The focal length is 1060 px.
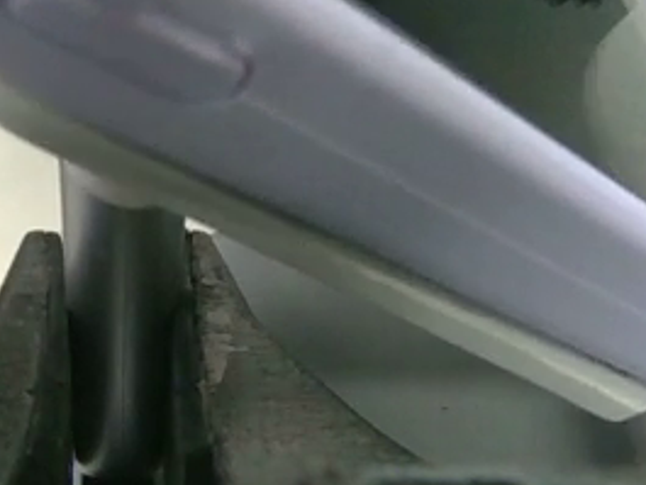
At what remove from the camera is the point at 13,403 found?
3.37 inches

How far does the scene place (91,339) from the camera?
0.333 ft

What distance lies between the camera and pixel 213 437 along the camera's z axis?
0.081 metres

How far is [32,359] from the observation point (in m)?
0.096

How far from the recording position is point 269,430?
0.083 m

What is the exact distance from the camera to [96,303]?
0.109m

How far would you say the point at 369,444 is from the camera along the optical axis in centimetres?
8.0
